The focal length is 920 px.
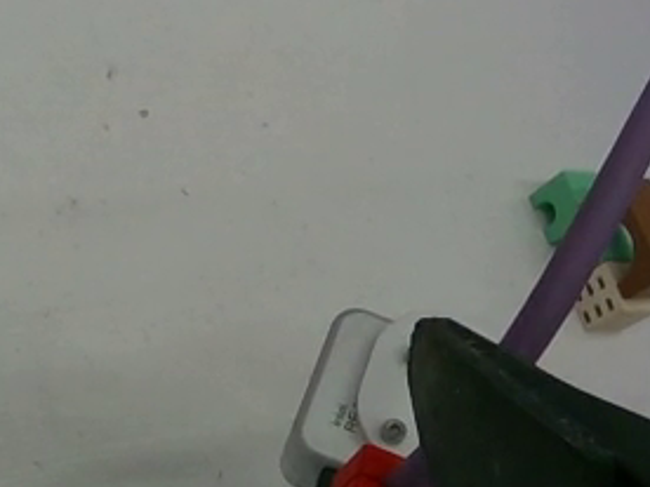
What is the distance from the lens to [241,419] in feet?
1.317

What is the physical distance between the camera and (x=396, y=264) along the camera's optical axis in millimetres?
500

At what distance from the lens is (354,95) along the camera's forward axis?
0.548 meters

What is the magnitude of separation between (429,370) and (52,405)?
24.7 cm

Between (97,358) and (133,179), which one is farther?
(133,179)

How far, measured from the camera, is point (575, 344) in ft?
1.797

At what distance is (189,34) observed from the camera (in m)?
0.500

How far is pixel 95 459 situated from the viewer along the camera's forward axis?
35.6cm

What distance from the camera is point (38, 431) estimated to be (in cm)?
34.8

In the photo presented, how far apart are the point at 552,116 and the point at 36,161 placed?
37.6 centimetres

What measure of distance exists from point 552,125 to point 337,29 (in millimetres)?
169

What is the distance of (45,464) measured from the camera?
1.126 feet

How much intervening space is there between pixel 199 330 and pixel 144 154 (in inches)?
3.70

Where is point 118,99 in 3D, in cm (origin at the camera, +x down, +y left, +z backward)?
(-7.2, 10.3, -45.0)

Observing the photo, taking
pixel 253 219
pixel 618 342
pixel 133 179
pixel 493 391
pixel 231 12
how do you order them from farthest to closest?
pixel 618 342
pixel 231 12
pixel 253 219
pixel 133 179
pixel 493 391

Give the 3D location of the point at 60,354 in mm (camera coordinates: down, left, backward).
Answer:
(46, 109, -368)

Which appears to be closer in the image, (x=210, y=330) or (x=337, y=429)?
(x=337, y=429)
